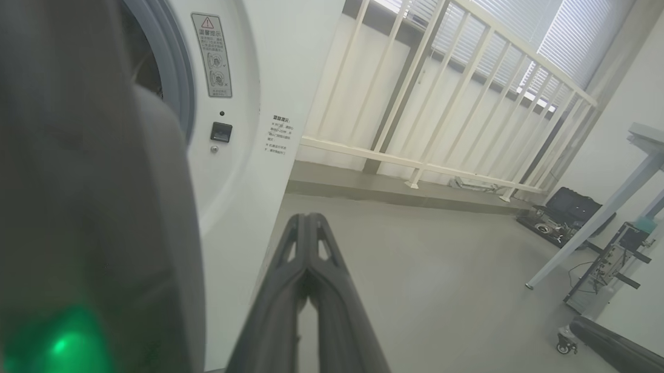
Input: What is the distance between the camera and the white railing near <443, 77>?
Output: About 165.5 centimetres
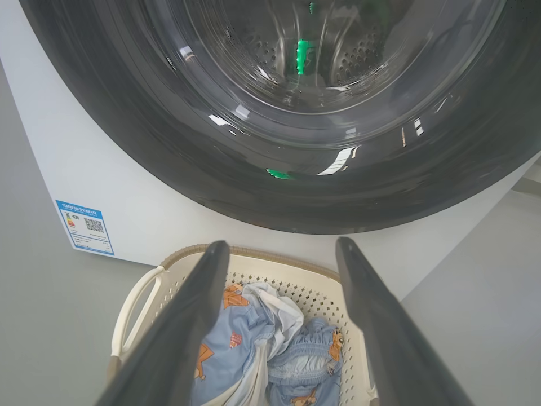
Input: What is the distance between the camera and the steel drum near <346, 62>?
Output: About 29.4 centimetres
